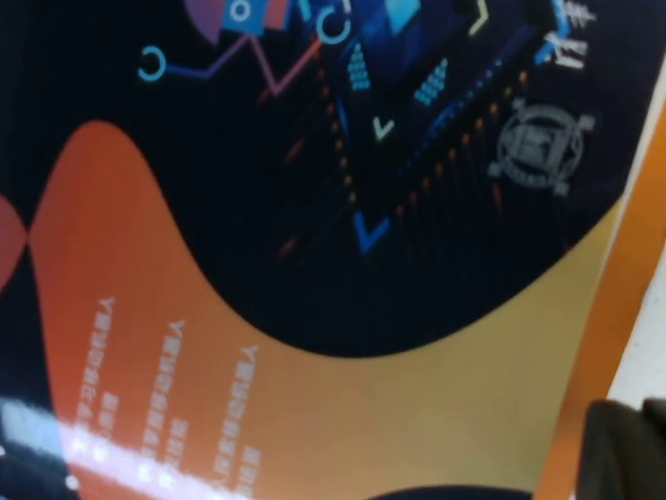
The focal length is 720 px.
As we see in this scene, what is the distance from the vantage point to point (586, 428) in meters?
0.114

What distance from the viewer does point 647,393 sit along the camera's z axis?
0.179 m

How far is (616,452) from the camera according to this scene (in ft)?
0.318

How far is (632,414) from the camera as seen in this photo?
0.350 ft

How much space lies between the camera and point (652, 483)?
0.286 ft

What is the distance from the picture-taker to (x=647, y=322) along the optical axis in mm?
178
